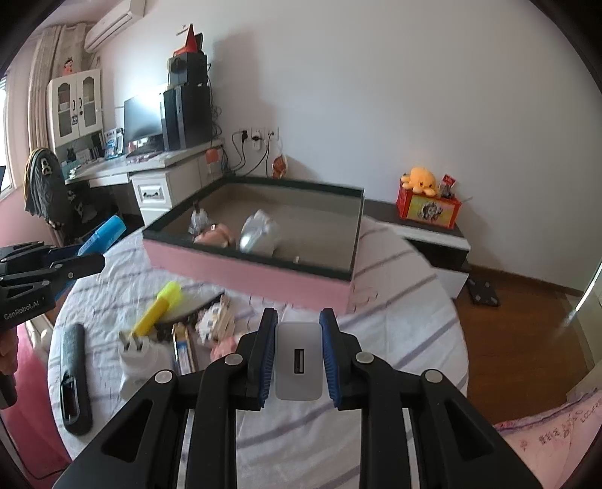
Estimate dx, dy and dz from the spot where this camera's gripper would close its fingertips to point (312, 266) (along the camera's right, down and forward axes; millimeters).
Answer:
(14, -28, 83)

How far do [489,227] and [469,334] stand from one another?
0.730 metres

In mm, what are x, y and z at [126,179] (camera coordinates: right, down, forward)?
(-920, -425, 960)

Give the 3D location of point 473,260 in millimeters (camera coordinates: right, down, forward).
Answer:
(1255, 18, 1301)

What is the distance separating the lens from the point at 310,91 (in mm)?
1014

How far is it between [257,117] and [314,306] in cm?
129.2

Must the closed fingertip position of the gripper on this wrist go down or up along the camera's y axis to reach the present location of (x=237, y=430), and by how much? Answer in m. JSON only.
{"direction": "down", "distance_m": 0.093}

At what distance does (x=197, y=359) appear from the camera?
0.599ft

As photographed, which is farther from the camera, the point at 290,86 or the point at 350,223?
the point at 290,86

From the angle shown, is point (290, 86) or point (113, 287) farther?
point (290, 86)

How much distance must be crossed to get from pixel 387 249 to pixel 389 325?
141mm

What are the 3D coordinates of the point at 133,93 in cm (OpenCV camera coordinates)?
(-132.5, -133.0, 115.9)

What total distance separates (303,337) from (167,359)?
13.2 centimetres

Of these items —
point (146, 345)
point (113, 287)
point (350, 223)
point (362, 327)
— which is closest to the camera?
point (146, 345)

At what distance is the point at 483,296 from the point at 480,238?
38.5cm

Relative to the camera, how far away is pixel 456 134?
920 mm

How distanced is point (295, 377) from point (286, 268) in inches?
5.22

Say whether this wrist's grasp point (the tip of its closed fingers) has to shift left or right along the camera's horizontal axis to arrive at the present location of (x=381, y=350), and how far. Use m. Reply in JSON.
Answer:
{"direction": "right", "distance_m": 0.078}

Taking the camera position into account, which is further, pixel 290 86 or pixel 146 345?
pixel 290 86

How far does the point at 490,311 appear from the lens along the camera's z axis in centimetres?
105.1

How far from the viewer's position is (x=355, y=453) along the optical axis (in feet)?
0.392

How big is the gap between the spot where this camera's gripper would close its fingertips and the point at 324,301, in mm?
102

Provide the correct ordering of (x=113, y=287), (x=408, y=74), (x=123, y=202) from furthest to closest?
(x=123, y=202) > (x=408, y=74) > (x=113, y=287)

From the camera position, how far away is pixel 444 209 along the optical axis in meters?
0.997

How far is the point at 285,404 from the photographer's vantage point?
0.156 meters

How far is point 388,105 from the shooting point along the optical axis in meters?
0.956

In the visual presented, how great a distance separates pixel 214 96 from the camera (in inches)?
44.20
